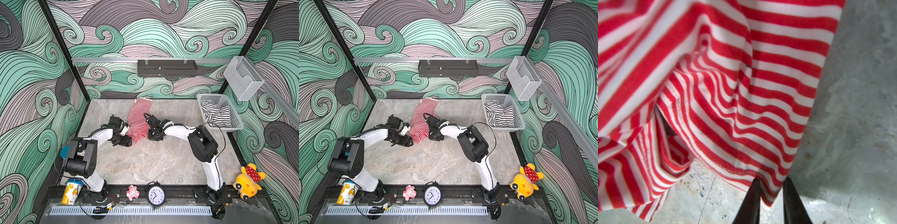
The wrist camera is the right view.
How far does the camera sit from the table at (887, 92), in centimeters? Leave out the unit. 5.8
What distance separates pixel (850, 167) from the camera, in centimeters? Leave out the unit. 7.4
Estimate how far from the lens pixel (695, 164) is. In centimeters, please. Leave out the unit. 12.2
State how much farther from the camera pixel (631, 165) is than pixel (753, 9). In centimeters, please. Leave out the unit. 6.5
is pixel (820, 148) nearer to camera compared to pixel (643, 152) yes
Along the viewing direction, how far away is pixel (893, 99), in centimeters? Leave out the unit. 5.8
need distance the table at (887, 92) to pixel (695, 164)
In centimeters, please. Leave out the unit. 13.7
